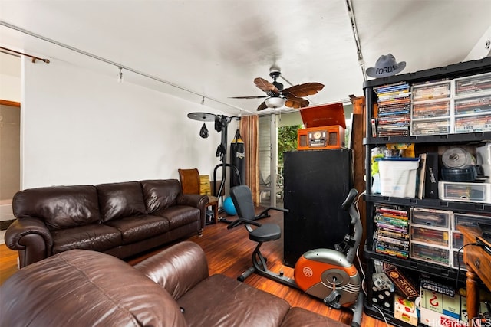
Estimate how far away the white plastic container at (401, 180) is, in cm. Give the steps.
Edges: (378, 165), (419, 165)
Physical size ≈ 30.8 cm
Size in pixels = 419 - 378 = 41 px
Focal length ≈ 200 px
Depth = focal length * physical size / size in pixels = 200 * 30.8 / 41 = 150.2 cm
